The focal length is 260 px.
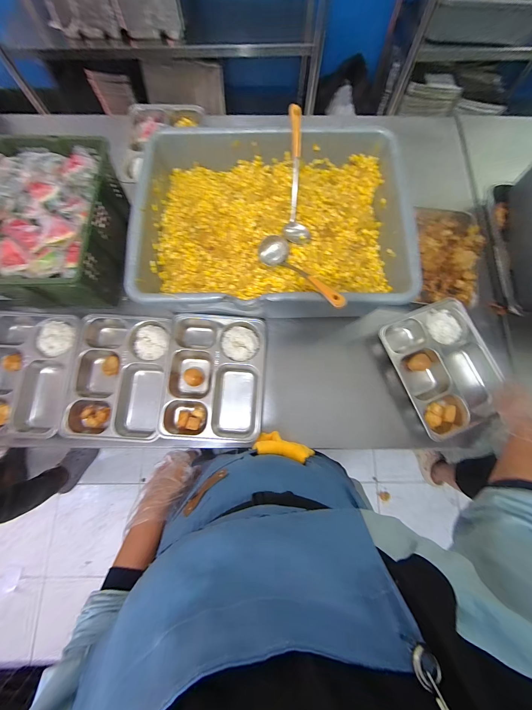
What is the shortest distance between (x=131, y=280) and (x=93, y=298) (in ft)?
0.575

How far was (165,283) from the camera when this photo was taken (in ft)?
2.022

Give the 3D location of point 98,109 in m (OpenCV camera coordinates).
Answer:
(-1.086, -1.594, 1.693)

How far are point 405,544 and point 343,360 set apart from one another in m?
0.478

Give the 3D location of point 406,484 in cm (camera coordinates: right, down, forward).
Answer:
(73.0, 67.1, 135.5)

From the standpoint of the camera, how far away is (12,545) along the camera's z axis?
126.0 centimetres

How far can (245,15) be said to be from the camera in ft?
4.340

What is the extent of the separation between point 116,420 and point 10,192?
0.583 meters

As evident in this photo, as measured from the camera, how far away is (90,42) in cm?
131.0

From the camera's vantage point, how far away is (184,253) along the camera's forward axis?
61.1 cm

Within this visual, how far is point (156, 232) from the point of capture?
606mm

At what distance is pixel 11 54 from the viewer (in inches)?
53.37

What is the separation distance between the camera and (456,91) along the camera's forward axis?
1.399 meters

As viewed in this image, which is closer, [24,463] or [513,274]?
[513,274]

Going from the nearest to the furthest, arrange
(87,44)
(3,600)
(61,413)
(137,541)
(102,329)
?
(137,541), (61,413), (102,329), (3,600), (87,44)

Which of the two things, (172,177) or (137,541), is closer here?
(137,541)

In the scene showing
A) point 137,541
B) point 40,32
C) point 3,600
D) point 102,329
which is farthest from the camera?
point 40,32

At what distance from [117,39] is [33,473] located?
2265 mm

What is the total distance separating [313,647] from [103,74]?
253.6cm

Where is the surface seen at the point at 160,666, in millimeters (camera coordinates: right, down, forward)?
(-70, 206, 173)

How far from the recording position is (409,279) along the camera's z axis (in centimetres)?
52.0

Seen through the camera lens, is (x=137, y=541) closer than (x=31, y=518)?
Yes

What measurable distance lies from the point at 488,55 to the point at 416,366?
184.8cm
